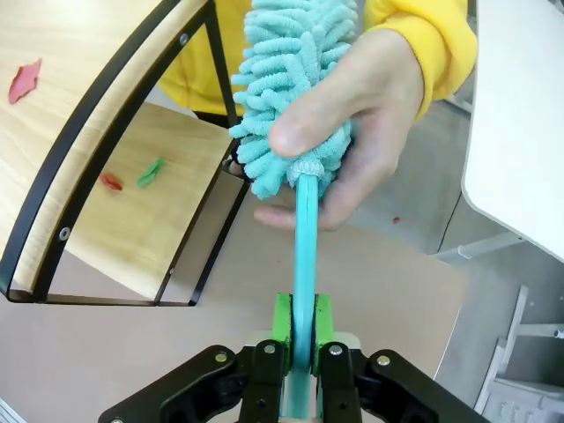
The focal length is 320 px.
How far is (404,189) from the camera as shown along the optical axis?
1.221 metres

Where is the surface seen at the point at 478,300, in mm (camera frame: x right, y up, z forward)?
(852, -340, 1129)

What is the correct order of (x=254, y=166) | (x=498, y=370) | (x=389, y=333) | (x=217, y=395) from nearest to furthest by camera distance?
(x=217, y=395) → (x=254, y=166) → (x=389, y=333) → (x=498, y=370)

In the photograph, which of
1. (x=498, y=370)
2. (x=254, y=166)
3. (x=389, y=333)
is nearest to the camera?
(x=254, y=166)

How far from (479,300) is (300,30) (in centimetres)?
136.9

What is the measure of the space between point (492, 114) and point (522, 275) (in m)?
1.057

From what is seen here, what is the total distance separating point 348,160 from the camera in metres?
0.160

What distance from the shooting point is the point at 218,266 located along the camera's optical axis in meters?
0.473

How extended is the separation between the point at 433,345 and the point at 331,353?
1.365 ft

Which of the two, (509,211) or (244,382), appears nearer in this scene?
(244,382)

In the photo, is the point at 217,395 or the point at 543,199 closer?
the point at 217,395

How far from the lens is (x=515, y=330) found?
1.054 m

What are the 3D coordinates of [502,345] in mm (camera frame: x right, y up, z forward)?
(971, -535, 1054)

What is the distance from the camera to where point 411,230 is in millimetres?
1182

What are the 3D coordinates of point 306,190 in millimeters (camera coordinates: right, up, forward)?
(14, 13, 146)

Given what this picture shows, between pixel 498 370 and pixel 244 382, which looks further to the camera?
pixel 498 370

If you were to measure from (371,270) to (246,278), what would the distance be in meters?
0.183

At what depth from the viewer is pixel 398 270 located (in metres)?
0.452

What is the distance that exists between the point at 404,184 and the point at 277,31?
120.1cm

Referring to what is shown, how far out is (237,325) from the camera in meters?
0.445

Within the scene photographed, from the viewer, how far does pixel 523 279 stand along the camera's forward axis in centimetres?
112.1

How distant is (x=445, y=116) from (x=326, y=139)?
56.53 inches

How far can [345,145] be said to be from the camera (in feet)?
0.495
